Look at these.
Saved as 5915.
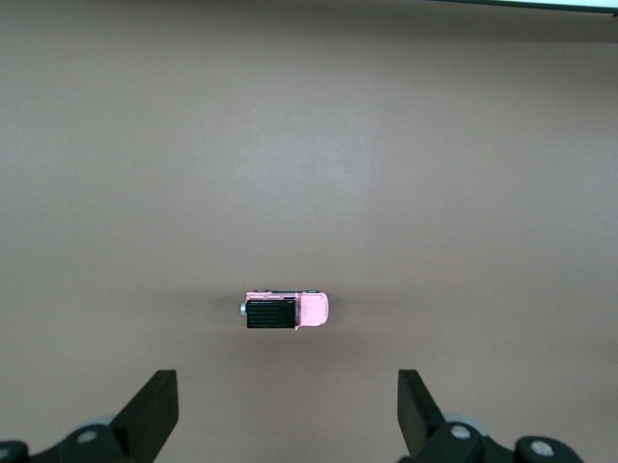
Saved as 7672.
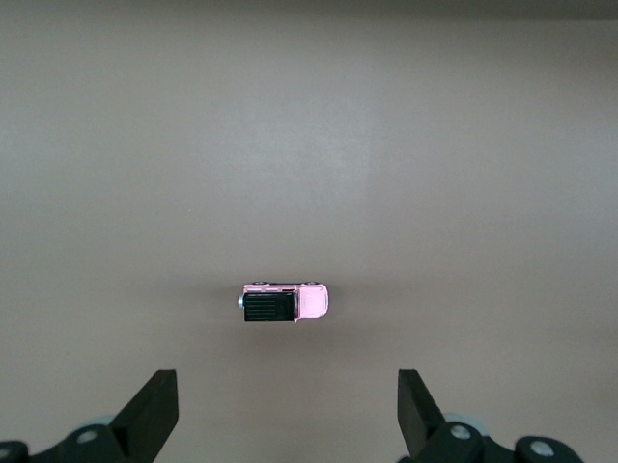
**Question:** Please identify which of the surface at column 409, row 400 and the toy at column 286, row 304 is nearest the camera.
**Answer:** the surface at column 409, row 400

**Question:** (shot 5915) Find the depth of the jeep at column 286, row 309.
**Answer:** 54.5 cm

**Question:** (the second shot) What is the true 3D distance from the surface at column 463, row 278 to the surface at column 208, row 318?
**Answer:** 40.4 cm

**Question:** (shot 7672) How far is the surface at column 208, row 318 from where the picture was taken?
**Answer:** 57.8 cm

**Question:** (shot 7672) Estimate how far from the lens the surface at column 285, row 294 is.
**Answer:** 53.1 cm

